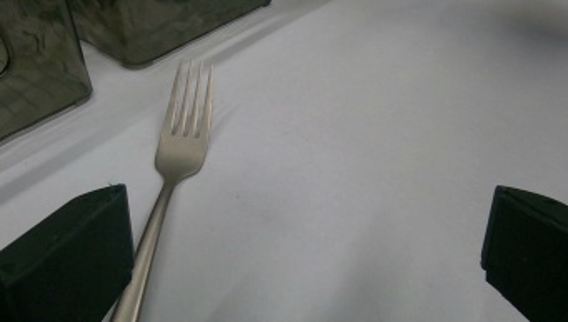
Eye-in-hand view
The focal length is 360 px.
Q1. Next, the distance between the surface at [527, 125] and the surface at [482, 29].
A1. roughly 13.7 cm

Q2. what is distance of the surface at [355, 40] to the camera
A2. roughly 28.5 cm

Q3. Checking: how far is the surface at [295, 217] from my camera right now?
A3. roughly 16.3 cm

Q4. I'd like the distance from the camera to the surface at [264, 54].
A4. roughly 25.3 cm

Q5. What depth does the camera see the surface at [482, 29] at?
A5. roughly 33.5 cm

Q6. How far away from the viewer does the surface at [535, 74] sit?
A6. roughly 29.2 cm

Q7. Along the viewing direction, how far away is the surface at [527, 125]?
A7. roughly 24.0 cm

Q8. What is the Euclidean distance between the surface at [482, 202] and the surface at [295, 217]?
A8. roughly 9.9 cm

